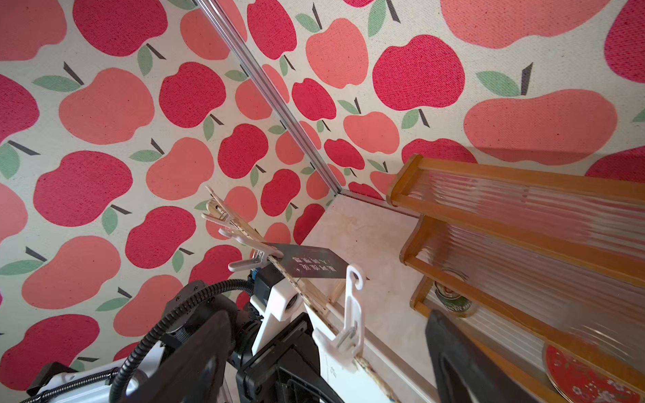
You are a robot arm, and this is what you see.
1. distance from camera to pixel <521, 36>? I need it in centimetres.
Somewhere near 30.0 centimetres.
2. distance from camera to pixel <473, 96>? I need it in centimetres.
Looks like 39.2 centimetres.
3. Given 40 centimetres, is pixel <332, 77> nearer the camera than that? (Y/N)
N
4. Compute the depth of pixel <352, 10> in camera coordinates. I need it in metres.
That's 0.422 metres.
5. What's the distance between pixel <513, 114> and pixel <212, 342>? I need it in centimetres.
I get 49.4 centimetres.
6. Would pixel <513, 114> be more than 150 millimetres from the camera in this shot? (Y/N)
Y
